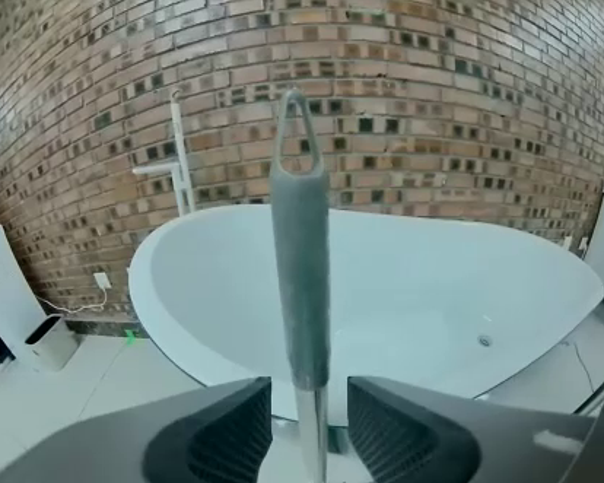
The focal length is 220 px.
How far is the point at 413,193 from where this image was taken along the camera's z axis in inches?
29.27

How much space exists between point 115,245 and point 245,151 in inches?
27.66

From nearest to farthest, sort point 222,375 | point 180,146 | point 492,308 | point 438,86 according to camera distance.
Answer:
1. point 222,375
2. point 180,146
3. point 438,86
4. point 492,308

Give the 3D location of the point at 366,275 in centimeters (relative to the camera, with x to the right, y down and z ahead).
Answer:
(23.3, 11.7, 75.8)

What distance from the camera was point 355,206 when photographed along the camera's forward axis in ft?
2.508

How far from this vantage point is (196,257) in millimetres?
420

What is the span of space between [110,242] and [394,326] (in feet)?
4.103

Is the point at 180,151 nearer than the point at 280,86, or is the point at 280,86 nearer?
the point at 180,151

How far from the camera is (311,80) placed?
60.8 cm

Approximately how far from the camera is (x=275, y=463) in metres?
0.455

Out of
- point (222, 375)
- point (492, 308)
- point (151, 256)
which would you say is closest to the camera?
point (222, 375)

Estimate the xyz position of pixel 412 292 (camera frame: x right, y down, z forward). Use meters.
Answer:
(0.430, 0.192, 0.783)

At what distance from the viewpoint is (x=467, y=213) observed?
0.770 meters

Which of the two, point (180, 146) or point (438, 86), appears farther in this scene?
point (438, 86)

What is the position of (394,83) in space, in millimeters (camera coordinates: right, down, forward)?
(286, -509, 604)

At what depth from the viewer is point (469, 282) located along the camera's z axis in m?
0.728

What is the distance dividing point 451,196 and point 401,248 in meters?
0.291

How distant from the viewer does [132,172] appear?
27.22 inches

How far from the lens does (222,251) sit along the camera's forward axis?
1.671ft

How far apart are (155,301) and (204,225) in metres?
0.318

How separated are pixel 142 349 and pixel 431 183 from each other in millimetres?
1520

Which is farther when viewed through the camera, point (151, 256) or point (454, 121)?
point (454, 121)

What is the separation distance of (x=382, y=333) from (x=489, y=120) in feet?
3.001
